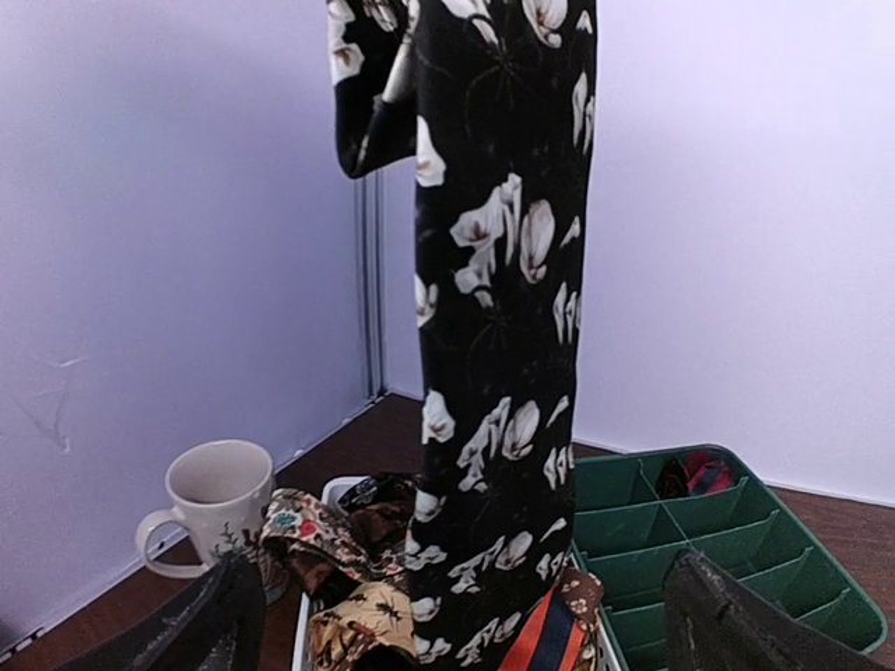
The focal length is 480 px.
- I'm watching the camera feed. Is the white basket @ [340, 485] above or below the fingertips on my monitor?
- In the shot, the white basket @ [340, 485] is above the fingertips.
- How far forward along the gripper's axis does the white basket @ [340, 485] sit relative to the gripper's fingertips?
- The white basket @ [340, 485]: 27 cm.
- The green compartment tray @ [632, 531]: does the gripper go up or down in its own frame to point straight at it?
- You'd move down.
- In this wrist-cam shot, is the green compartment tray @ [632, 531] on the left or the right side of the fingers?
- I'm going with right.
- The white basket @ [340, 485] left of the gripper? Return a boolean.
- True
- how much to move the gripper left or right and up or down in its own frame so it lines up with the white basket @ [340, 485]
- It's 11 cm to the left and 22 cm down.
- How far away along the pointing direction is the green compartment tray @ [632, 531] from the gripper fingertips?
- Still 24 cm.
